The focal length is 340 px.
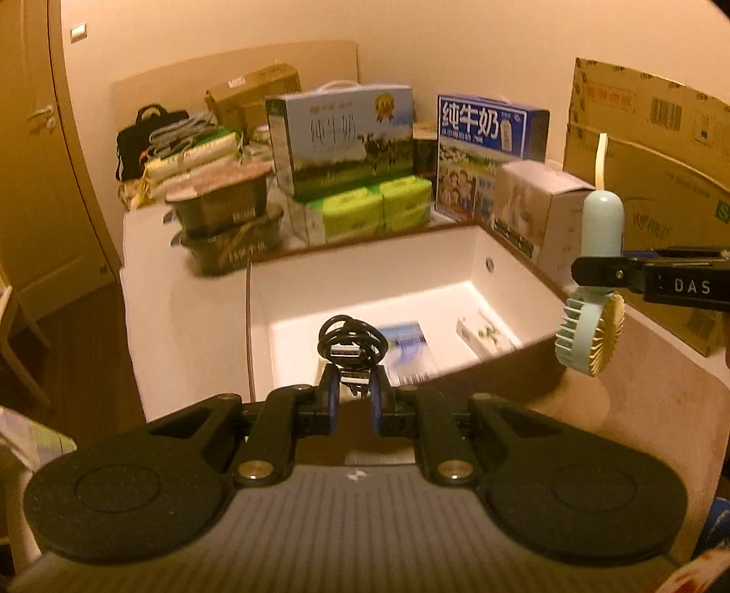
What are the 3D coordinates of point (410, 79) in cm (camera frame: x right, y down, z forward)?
(26.5, -101.7, 140.8)

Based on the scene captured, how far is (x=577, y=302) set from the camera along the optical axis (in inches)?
7.20

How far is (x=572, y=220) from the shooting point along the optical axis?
0.446 meters

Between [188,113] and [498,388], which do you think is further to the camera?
[188,113]

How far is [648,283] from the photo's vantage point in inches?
5.27

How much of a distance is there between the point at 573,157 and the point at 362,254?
0.414 metres

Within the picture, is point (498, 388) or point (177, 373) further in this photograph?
point (177, 373)

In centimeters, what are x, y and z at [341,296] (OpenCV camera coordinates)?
(-2.1, 1.1, 50.0)

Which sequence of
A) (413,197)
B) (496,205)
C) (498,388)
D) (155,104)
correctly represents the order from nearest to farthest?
(498,388), (496,205), (413,197), (155,104)

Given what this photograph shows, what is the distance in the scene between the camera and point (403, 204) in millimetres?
665

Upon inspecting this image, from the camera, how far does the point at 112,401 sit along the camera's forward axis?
0.908 meters

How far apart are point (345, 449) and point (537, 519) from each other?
27.6cm

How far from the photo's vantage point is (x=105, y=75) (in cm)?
99.0

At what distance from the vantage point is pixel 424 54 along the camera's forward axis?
1.260 meters

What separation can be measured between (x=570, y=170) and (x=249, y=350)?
1.904 ft

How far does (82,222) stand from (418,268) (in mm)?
1669

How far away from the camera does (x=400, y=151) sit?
668 millimetres

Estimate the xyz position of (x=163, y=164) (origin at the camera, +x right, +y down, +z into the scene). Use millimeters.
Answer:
(-627, -404, 926)

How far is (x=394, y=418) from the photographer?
9.4 cm

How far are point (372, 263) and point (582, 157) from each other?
1.355 feet

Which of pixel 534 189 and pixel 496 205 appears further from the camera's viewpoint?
pixel 496 205

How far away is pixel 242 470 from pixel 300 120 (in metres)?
0.579

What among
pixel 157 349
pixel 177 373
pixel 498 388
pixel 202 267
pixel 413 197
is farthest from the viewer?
pixel 413 197
